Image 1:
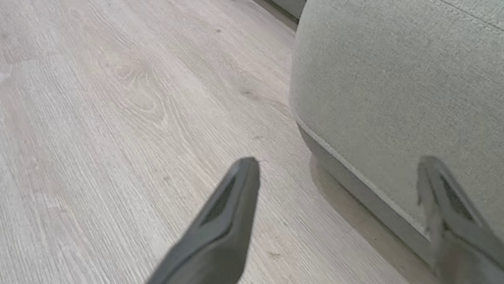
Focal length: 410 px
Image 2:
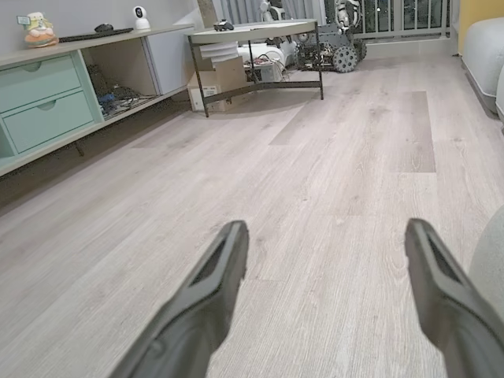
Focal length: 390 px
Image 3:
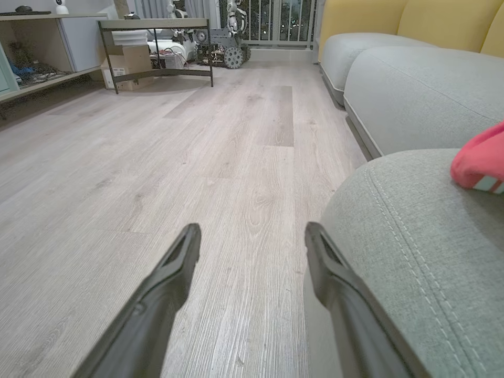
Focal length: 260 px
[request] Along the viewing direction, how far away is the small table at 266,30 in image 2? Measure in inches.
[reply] 87.1
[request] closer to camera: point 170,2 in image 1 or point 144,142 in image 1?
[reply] point 144,142 in image 1
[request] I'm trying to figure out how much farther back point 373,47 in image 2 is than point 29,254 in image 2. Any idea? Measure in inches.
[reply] 93.4
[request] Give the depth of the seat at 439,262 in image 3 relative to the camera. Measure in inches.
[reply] 6.9
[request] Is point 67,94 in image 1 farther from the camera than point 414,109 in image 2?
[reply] no
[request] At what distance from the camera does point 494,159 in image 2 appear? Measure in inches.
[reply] 51.4
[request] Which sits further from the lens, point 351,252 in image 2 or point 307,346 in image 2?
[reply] point 351,252 in image 2
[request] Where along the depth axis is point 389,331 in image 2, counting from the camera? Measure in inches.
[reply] 29.5
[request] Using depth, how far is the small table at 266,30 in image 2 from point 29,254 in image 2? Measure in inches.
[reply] 62.6
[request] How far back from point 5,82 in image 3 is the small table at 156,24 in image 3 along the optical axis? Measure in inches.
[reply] 17.2
